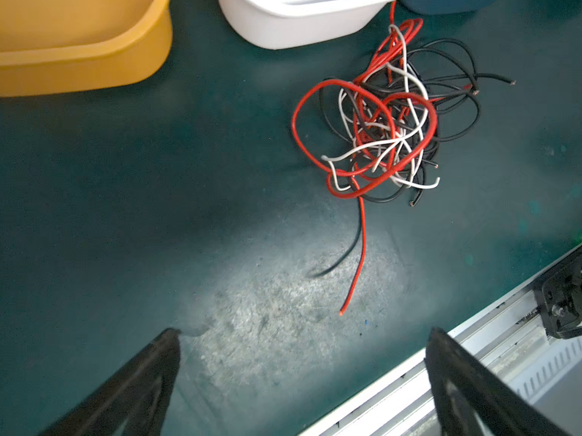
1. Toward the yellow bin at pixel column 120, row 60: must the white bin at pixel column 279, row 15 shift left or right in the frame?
left
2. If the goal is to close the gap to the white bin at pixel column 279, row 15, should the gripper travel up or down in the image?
up
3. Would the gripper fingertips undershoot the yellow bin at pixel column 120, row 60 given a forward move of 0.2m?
nope
